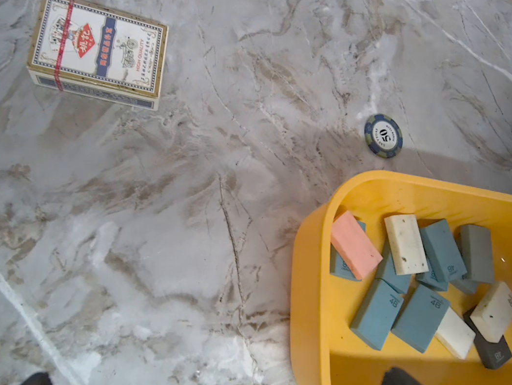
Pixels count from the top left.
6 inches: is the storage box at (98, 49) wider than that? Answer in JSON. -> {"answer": false}
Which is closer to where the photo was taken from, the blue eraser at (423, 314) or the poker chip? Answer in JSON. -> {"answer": "blue eraser"}
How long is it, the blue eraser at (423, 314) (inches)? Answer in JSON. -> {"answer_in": 1.8}
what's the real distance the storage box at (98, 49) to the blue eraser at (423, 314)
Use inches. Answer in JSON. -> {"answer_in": 12.1}
